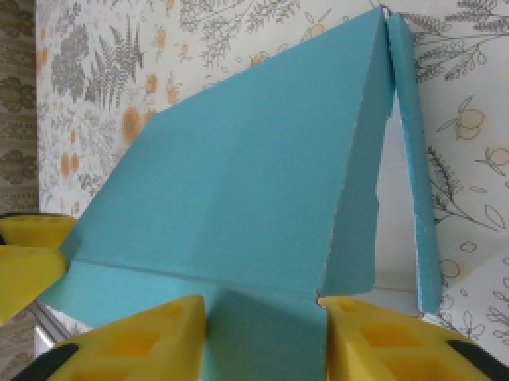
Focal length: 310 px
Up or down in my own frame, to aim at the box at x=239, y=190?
up

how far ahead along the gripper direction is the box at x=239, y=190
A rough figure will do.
36 millimeters

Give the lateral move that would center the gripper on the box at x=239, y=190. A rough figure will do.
left by 8 millimeters

